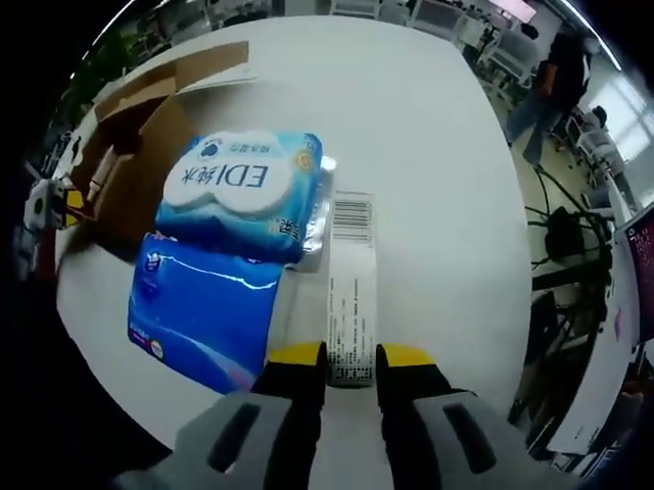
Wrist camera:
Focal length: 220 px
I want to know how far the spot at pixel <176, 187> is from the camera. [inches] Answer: 4.6 in
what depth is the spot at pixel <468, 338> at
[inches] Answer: 6.6 in
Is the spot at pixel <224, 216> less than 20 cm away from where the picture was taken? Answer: yes
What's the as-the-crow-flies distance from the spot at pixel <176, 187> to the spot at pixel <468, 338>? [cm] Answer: 27.9 cm
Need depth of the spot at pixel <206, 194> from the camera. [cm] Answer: 11.7 cm
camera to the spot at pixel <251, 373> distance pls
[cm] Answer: 9.9 cm
